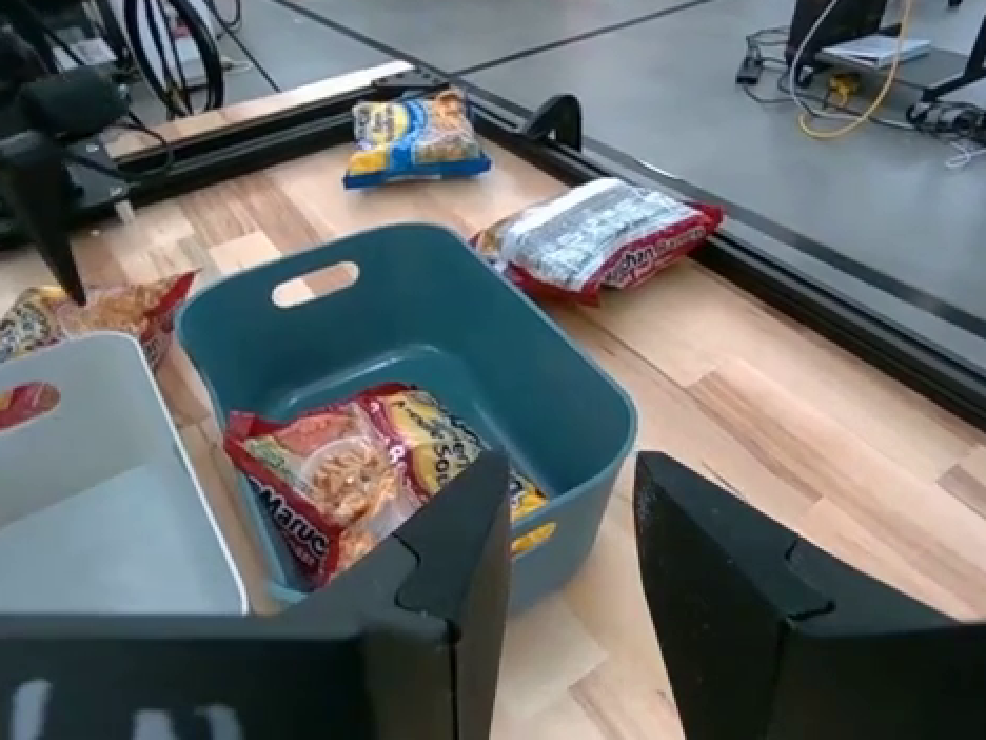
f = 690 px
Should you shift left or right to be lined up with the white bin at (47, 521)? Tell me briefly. I'm going with left.
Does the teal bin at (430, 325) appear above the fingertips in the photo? Yes.
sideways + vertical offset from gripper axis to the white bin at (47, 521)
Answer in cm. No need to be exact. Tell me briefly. The gripper should go 24 centimetres left and 13 centimetres down.
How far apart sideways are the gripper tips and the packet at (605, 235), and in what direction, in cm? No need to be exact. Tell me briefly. Just about 5 centimetres right.
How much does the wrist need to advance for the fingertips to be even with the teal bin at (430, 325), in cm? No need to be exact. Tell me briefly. About 30 centimetres along the axis.
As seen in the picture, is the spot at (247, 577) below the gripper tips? Yes.
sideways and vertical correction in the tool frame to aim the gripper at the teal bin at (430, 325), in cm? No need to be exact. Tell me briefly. Shift 6 centimetres left and 6 centimetres down.
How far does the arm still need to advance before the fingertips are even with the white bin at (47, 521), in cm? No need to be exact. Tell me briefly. 19 centimetres or so.
